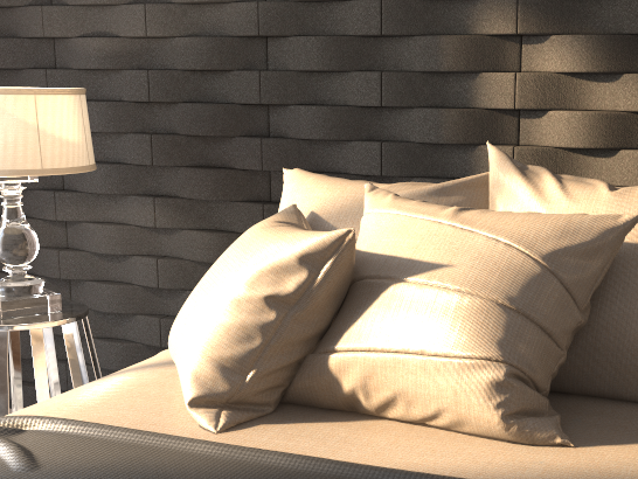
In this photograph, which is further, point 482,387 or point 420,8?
point 420,8

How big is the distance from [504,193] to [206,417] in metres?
0.85

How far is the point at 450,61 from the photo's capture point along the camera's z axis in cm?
287

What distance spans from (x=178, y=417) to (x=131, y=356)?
156 centimetres

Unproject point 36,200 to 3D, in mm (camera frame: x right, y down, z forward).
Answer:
(-947, -127, 3648)

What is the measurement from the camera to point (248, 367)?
199cm

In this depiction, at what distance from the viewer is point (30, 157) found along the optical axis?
2.84 m

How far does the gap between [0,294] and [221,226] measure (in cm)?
69

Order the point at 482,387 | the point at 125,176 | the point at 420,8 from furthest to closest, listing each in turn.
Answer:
the point at 125,176
the point at 420,8
the point at 482,387

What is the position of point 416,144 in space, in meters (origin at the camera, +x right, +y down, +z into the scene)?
(0.28, -0.27, 2.98)

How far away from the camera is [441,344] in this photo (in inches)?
73.3

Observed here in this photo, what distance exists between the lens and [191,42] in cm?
326

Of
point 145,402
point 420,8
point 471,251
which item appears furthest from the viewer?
point 420,8

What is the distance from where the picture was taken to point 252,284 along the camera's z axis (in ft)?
6.61

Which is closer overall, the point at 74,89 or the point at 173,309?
the point at 74,89

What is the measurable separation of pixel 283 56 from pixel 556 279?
149 cm

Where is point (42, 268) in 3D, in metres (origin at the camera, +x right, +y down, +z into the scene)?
(-0.94, 0.10, 3.68)

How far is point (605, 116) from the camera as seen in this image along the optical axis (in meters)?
2.69

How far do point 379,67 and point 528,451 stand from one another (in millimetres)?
1534

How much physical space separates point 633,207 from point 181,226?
168 cm

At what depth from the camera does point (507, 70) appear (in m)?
2.84

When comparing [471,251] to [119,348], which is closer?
[471,251]

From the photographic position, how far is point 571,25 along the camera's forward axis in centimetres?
273
